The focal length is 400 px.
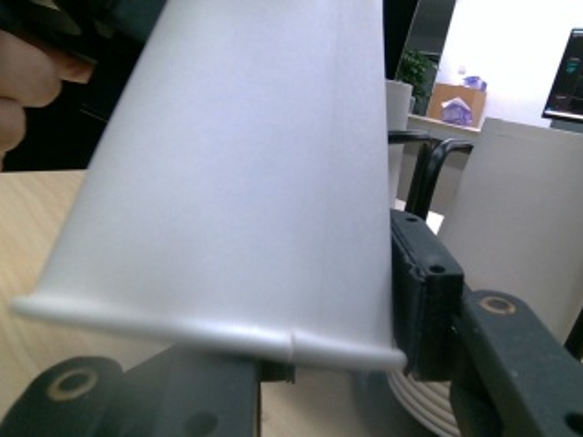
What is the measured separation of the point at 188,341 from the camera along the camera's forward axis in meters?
0.062

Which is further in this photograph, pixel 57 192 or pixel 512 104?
pixel 512 104

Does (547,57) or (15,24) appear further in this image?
(547,57)

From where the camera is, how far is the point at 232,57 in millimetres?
80

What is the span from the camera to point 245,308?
0.065 m

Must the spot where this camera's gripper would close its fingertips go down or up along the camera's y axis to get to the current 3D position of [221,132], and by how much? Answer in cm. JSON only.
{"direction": "up", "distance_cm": 2.2}

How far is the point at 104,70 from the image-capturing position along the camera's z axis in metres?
0.160

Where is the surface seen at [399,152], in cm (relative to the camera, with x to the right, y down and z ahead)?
(5.7, -3.5, 20.6)

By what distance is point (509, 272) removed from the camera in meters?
0.143

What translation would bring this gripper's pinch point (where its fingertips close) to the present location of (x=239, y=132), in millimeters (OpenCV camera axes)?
(-22, -23, -38)

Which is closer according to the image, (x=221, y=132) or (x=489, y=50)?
(x=221, y=132)

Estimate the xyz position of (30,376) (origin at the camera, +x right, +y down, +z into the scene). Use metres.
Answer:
(-0.116, 0.070, 0.179)

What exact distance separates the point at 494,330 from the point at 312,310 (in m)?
0.030

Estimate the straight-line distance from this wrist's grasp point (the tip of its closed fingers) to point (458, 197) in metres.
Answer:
0.079

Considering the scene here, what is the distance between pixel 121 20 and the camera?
13.5cm

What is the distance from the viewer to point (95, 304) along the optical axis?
2.47 inches

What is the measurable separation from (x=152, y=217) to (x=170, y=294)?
13mm

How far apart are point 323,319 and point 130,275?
0.108ft

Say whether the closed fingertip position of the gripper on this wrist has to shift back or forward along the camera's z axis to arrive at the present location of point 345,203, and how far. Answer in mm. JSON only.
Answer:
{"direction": "back", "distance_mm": 33}

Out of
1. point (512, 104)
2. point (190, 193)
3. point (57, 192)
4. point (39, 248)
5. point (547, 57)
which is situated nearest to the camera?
point (190, 193)

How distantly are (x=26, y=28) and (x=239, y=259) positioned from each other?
0.485 feet

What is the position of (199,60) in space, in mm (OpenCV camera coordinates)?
(-18, -31, 79)

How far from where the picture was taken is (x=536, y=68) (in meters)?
2.563

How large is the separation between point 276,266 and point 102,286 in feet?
0.092

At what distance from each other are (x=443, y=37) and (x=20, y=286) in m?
3.335

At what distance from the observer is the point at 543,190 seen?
13.5 centimetres

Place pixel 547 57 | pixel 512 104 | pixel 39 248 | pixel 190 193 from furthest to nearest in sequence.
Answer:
pixel 512 104 → pixel 547 57 → pixel 39 248 → pixel 190 193
